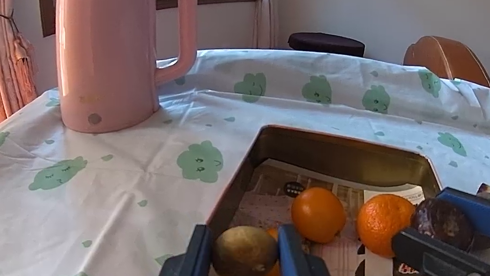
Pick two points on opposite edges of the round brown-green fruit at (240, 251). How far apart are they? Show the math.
Actual size ≈ 2.4 cm
Edges: (222, 233), (264, 275)
Apparent size = √((264 - 222)² + (275 - 233)²) = 59 px
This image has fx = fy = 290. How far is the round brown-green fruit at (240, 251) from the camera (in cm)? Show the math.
Depth = focal length · actual size / apparent size = 290 · 2.4 / 59 = 11.8 cm
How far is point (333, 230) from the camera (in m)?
0.179
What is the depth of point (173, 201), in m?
0.222
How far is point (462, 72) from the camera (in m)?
1.031
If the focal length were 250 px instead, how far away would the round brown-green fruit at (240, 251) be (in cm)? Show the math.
Depth = focal length · actual size / apparent size = 250 · 2.4 / 59 = 10.2 cm
